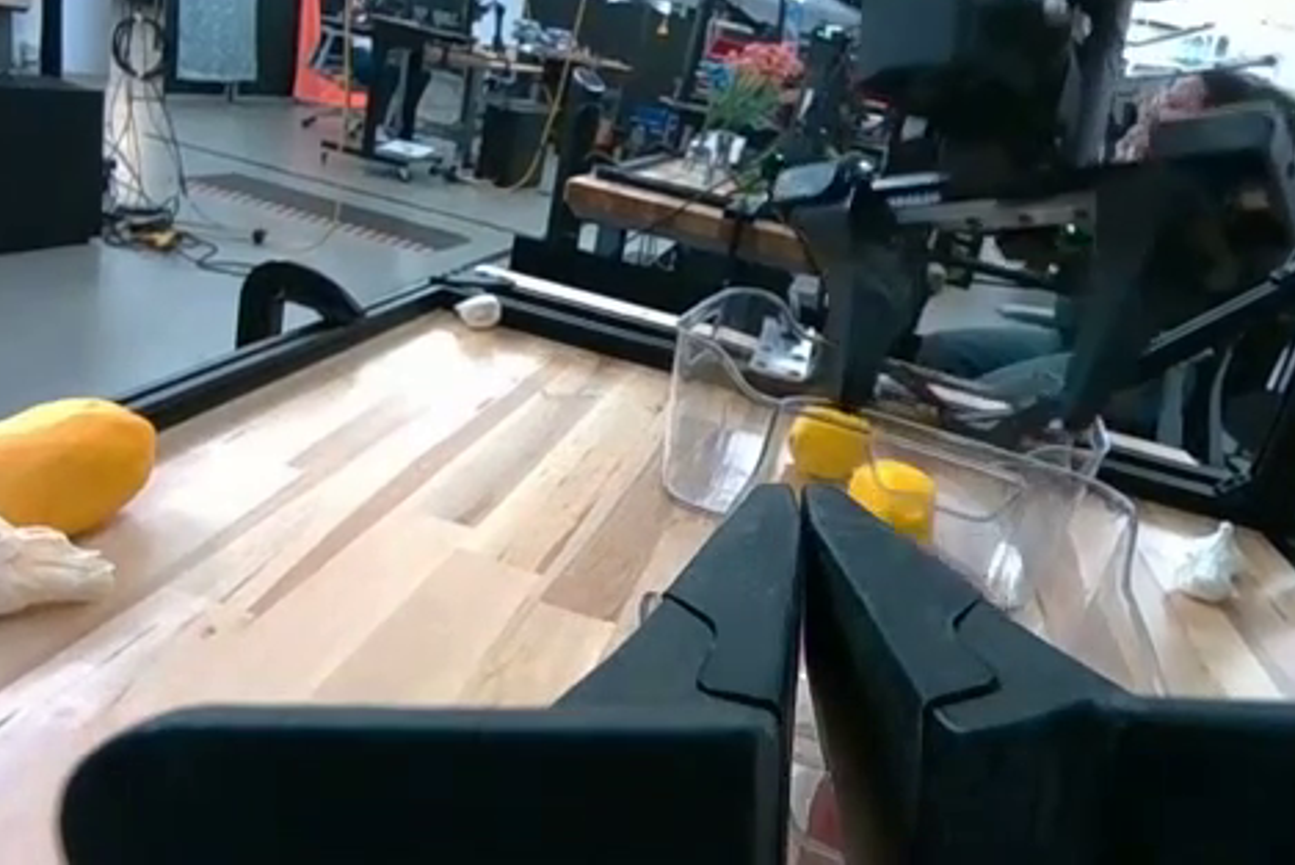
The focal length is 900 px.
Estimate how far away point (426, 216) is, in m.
4.752
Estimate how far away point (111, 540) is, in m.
0.387
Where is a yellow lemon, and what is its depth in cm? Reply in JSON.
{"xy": [893, 490], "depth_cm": 53.8}
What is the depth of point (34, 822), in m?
0.258
